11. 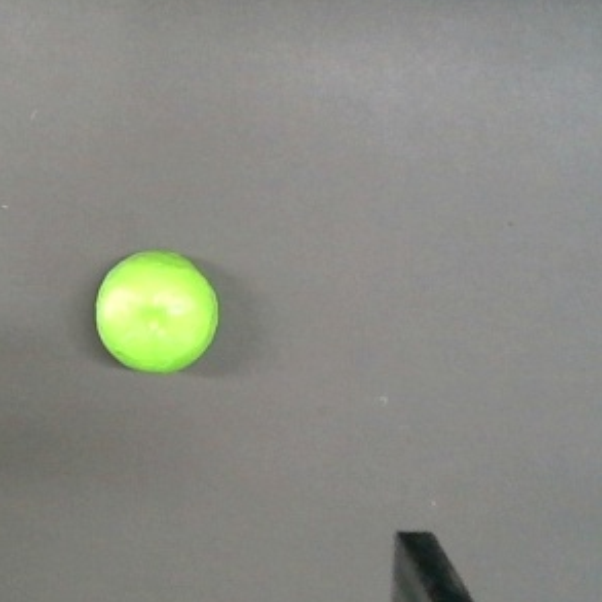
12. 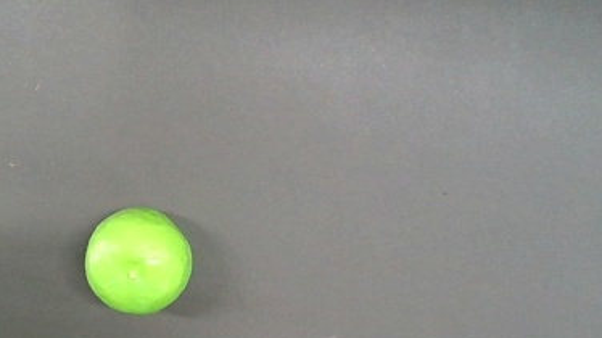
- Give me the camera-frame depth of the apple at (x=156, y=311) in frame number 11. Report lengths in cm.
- about 47.1cm
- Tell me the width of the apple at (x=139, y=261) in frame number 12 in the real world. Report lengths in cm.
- about 7.5cm
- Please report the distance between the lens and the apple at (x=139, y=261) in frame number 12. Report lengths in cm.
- about 42.3cm
